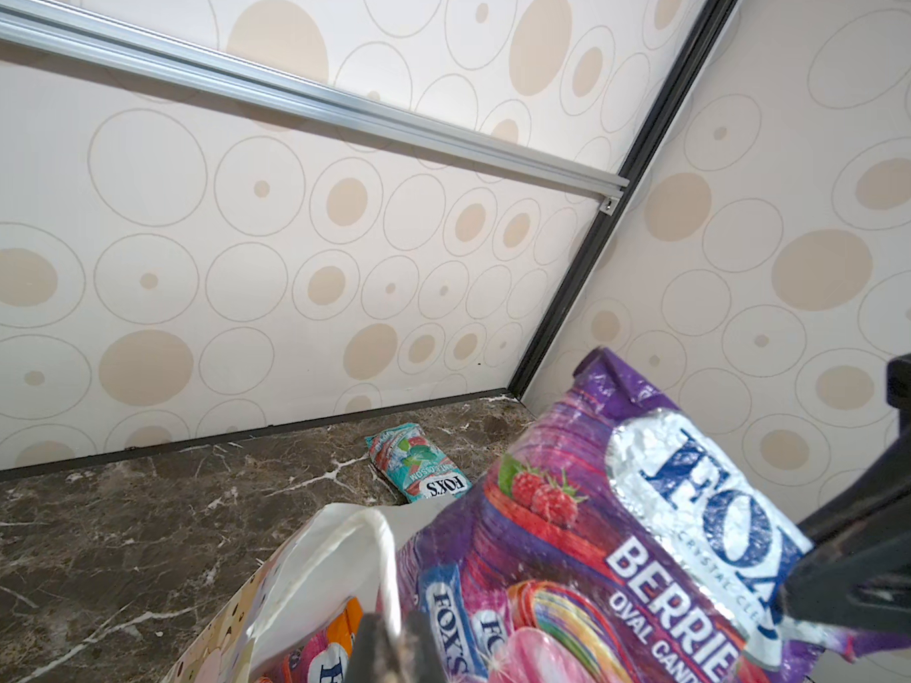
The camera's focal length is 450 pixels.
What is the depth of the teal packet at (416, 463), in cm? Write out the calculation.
Physical size ~ 9.2 cm
Edges: (392, 486), (435, 446)
Size in the image = sqrt((435 - 392)**2 + (486 - 446)**2) = 59 px
Depth = focal length * physical size / size in the image = 450 * 9.2 / 59 = 70.2 cm
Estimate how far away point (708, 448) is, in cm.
13.3
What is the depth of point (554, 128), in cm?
67.1
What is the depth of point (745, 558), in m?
0.131
